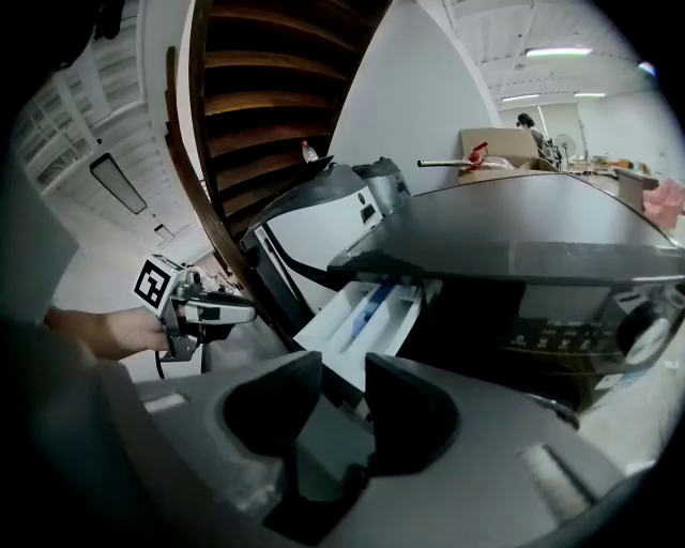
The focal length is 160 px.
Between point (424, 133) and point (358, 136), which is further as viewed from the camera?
point (358, 136)

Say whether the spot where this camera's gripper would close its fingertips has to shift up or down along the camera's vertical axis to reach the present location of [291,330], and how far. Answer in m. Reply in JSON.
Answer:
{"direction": "down", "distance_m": 0.556}

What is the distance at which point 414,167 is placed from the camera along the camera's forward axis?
1.232 metres

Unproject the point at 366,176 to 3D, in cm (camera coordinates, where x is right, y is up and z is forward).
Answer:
(17.1, 67.8, 100.4)

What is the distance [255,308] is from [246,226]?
1649 millimetres

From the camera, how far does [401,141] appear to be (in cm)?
114.1

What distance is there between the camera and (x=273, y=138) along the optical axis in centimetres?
99.9

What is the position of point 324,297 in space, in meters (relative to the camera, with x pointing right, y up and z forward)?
(-0.071, -0.095, 0.671)

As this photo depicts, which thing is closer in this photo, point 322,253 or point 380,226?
point 380,226

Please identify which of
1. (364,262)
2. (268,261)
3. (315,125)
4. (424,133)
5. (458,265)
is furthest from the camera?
(315,125)

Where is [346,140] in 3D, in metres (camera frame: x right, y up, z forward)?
(0.046, 1.359, 1.364)

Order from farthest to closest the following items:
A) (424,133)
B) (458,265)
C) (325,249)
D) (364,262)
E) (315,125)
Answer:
(315,125)
(424,133)
(325,249)
(364,262)
(458,265)

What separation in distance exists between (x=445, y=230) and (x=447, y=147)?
1.401m

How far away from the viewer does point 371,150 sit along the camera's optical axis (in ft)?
4.327

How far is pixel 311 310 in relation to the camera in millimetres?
775

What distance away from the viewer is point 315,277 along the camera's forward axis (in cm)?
63.1

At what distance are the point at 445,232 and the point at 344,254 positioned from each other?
20.5 cm

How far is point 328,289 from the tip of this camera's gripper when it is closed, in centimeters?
53.6

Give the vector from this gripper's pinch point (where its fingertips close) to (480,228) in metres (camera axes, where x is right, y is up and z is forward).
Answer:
(0.216, 0.123, 0.089)

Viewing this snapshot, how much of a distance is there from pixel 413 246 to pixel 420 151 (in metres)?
1.459

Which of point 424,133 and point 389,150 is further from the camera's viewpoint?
point 389,150

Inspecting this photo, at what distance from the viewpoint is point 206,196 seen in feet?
3.569

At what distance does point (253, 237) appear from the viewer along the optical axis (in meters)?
0.675

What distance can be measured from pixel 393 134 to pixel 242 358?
2895 millimetres

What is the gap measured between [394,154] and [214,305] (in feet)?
5.561

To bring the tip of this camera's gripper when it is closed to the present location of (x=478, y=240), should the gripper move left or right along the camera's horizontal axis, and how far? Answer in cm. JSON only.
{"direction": "right", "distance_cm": 19.0}

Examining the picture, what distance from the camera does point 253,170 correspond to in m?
1.131
